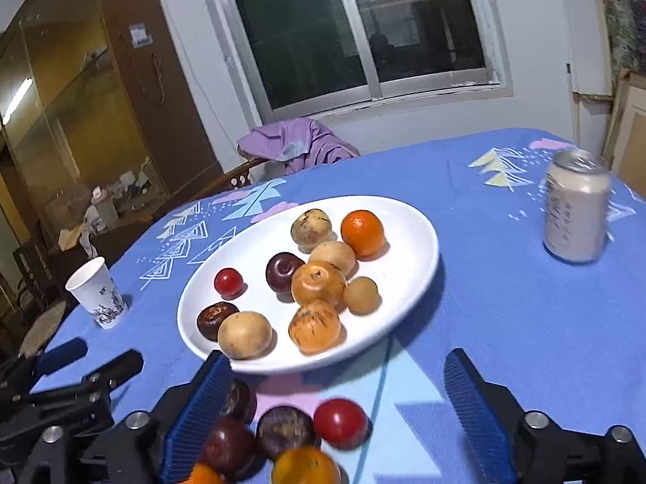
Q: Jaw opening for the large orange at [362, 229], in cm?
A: ~4.5 centimeters
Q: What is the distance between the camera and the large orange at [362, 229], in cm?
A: ~30.6 centimeters
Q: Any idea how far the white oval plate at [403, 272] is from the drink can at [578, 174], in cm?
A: ~17.8 centimeters
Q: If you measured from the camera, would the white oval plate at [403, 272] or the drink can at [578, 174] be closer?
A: the drink can
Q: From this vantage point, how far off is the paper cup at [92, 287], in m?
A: ~0.341 meters
